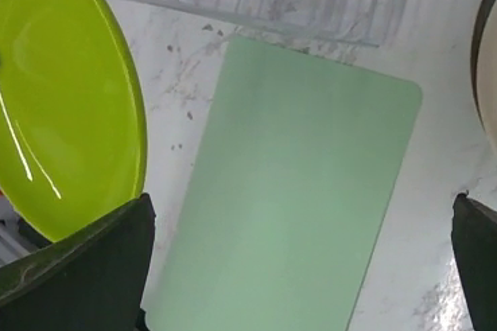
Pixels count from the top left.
Robot, is the lime-green plate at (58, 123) under 81 millimetres from your finger tips? Return a boolean. false
